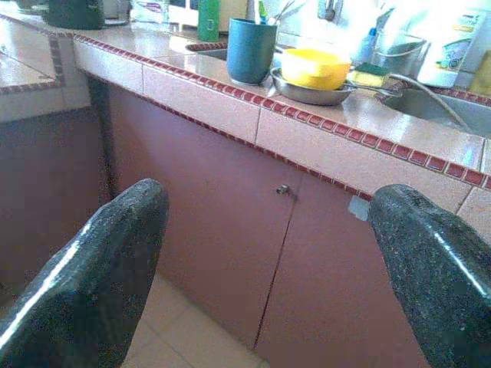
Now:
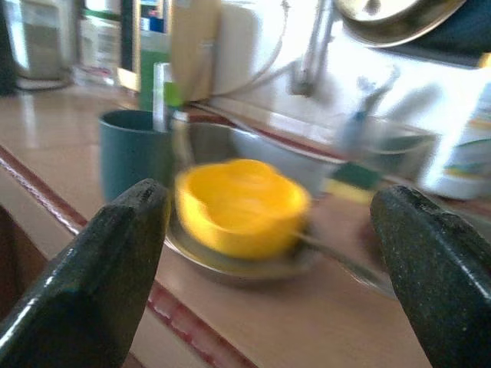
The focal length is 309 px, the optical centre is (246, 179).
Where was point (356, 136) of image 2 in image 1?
[369, 48]
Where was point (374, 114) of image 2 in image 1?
[383, 28]
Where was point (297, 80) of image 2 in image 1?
[322, 6]
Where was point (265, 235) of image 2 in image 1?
[333, 70]
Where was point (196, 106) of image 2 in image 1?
hidden
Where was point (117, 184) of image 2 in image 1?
[241, 59]
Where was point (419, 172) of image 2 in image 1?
[415, 69]
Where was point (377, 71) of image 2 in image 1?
out of view
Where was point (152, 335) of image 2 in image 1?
[278, 123]
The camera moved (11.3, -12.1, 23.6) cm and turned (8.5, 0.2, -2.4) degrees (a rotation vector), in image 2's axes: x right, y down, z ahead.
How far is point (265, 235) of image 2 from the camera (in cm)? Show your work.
Same point in image 1: (333, 70)
Lens distortion: small
Without the rotation = (333, 70) rotated by (-8.5, -0.2, 2.4) degrees = (332, 123)
Disparity in y = 123 - 235 = -112 px
Pixels from centre = 123 - 179 = -56 px
Depth = (focal length × move down - pixels from centre × move ahead) / disparity = (309 × (-12.1) - (-56) × 23.6) / (-112) = (-3738.9 - (-1321.6)) / (-112) = -2417.3 / (-112) = 21.6 cm
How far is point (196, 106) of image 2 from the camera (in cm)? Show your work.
Same point in image 1: hidden, so can't triangulate
Estimated depth ≈ 82.2 cm
